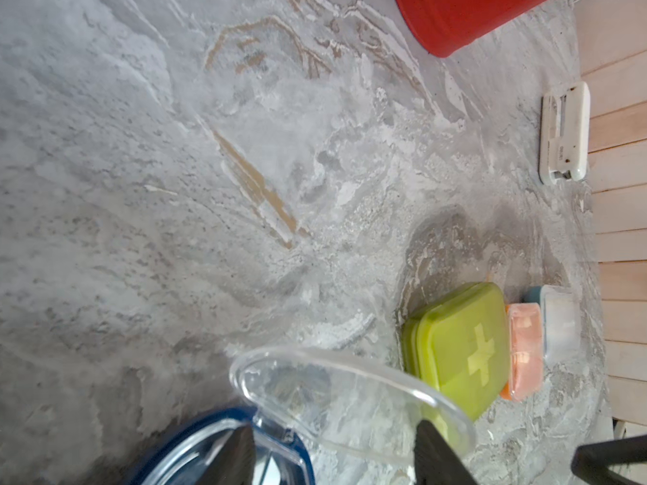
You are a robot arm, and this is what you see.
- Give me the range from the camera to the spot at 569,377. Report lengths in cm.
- 37.7 cm
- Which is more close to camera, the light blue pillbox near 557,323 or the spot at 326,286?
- The spot at 326,286
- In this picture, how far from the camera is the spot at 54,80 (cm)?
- 9.7 cm
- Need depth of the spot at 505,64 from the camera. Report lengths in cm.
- 30.9 cm
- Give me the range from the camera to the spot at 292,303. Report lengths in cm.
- 14.0 cm
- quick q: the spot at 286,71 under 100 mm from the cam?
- No
